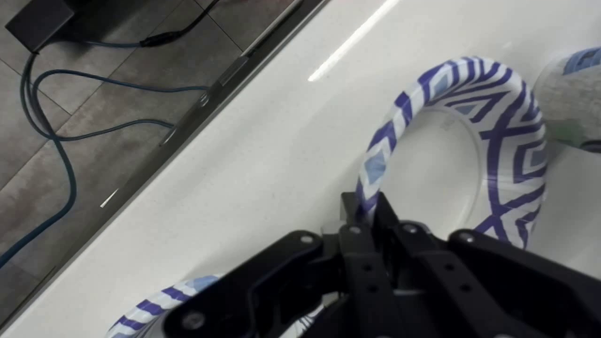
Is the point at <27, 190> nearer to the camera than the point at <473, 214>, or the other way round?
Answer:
point at <473, 214>
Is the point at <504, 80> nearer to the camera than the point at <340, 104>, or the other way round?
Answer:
point at <504, 80>
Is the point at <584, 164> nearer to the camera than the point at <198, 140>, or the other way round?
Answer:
point at <198, 140>
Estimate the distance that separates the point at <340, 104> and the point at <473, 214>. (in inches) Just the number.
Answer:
4.8
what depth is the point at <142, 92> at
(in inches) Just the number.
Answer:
37.1
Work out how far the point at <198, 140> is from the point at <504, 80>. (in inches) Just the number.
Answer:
6.7
